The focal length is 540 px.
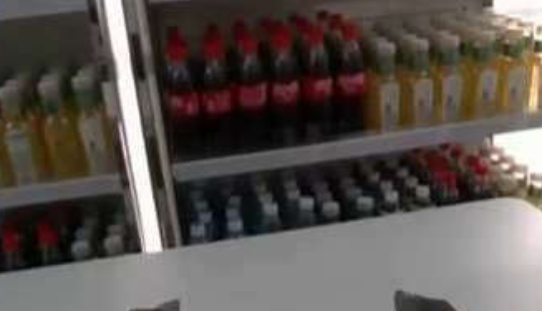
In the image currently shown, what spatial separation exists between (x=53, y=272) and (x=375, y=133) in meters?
0.789

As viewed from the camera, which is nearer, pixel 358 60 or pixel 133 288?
pixel 133 288

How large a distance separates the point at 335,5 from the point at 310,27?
328 millimetres

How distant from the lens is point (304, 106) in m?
1.177

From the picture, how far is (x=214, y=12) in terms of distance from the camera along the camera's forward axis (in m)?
1.404

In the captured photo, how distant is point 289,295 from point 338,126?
0.727 meters

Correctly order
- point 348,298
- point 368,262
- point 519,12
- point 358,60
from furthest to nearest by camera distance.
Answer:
point 519,12
point 358,60
point 368,262
point 348,298

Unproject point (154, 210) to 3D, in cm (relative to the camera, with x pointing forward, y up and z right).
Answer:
(103.3, -10.7, -22.1)

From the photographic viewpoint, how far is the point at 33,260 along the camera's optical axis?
116.7 centimetres

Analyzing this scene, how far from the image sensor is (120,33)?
957mm

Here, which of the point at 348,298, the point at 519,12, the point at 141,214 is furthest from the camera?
the point at 519,12

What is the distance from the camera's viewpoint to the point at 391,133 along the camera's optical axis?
1.199 m

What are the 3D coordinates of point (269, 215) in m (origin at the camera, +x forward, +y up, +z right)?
(1.196, -0.134, -0.004)

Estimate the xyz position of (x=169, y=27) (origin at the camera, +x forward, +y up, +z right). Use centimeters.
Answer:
(137.8, 31.9, -25.2)

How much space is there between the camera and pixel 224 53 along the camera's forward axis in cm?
115.0

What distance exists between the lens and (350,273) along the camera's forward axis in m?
0.546

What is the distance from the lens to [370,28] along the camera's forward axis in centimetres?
139.3

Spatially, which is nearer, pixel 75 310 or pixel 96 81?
pixel 75 310

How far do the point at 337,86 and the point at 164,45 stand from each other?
0.399 metres

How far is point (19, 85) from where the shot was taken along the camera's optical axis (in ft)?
3.636

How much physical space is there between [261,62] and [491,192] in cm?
61.1

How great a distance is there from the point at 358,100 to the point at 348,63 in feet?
0.281
